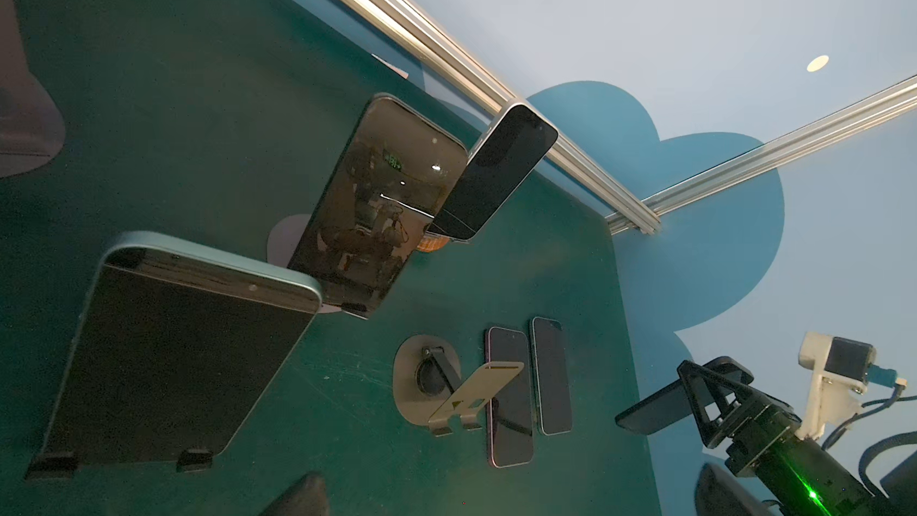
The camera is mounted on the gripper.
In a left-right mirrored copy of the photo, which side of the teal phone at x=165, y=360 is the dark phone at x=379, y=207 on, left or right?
left
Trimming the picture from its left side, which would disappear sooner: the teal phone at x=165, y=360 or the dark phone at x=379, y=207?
the teal phone
